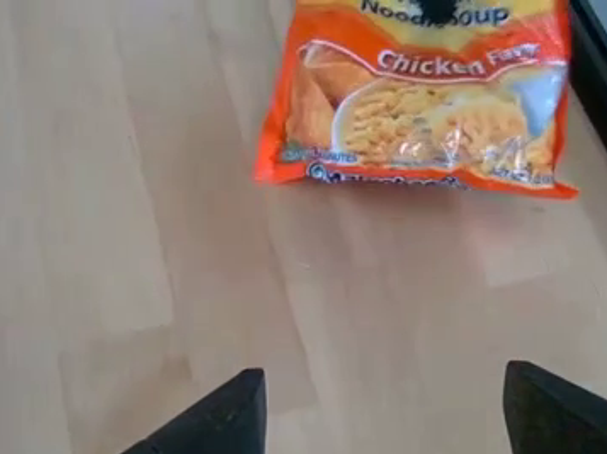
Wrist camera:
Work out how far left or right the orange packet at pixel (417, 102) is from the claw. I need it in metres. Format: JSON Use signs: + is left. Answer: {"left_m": -0.030}
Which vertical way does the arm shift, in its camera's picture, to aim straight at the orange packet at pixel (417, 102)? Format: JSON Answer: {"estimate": "up"}
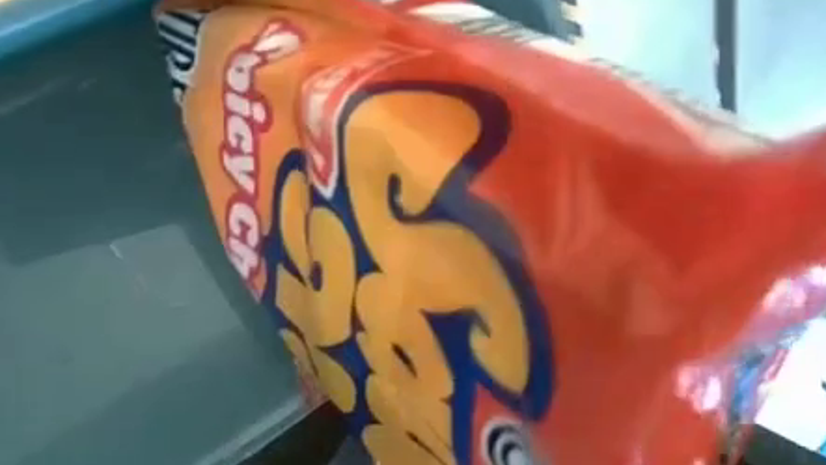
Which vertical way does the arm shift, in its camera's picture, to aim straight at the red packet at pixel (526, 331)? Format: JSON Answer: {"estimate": "up"}
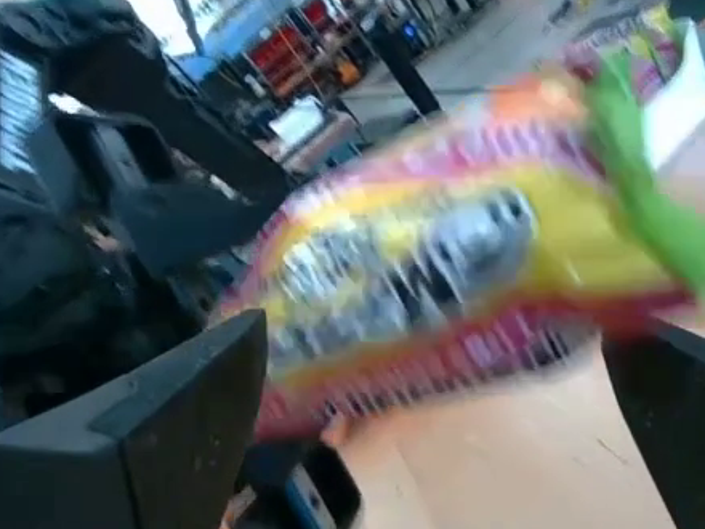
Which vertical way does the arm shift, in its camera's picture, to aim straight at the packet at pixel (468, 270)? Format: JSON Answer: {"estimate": "up"}
